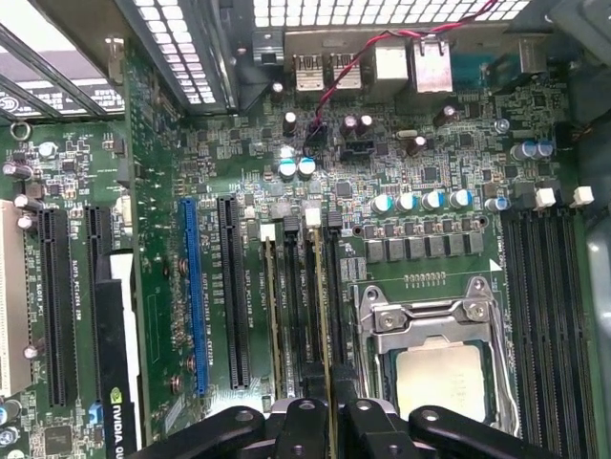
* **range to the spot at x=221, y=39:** 133 mm
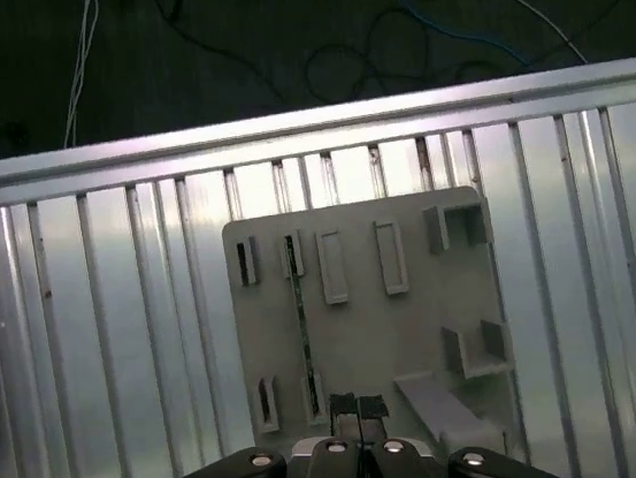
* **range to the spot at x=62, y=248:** 367 mm
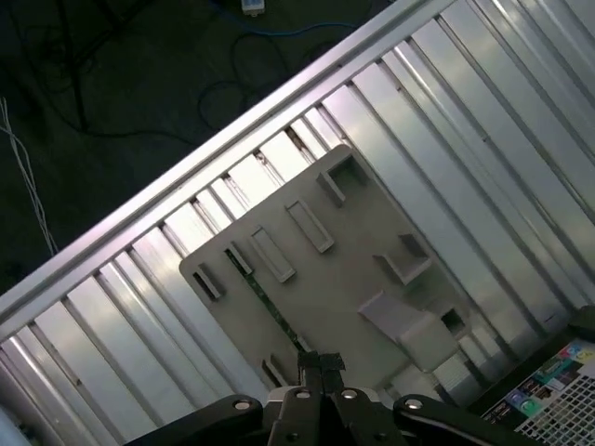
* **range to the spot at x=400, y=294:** 364 mm
